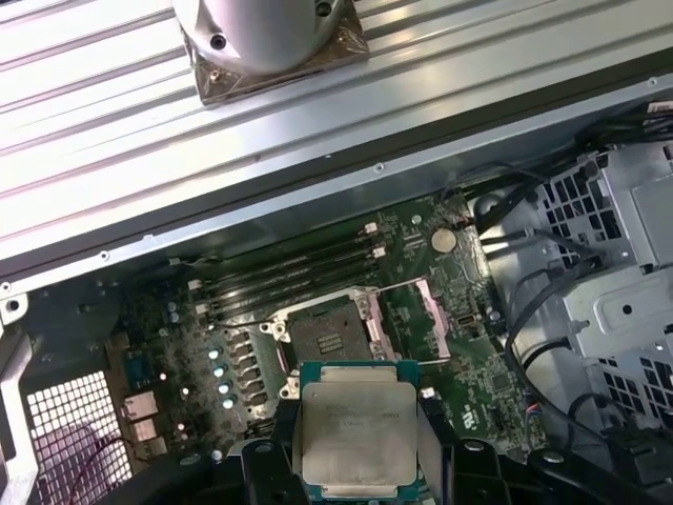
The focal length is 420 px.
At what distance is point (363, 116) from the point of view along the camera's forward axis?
14.85 inches

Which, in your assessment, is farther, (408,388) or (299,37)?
(299,37)

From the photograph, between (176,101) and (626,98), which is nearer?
(626,98)

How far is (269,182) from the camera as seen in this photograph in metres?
0.199

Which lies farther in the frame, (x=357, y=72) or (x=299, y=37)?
(x=357, y=72)

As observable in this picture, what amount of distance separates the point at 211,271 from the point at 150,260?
69 millimetres

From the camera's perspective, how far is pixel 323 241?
34.5cm

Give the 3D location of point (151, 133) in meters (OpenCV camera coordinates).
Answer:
(-0.167, -0.114, 0.381)

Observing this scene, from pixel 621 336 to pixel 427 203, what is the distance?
0.542 feet

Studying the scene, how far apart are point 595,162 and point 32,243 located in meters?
0.458

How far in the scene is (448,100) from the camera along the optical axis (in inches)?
14.70

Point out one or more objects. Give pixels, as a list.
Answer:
- cpu cover [432, 311]

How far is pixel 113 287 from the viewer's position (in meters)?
0.296

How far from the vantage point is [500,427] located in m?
0.332

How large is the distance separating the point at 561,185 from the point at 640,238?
0.074m

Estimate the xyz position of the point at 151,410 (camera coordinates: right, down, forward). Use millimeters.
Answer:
(-137, 115, 311)

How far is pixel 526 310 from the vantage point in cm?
29.1

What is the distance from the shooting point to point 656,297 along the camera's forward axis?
257 millimetres
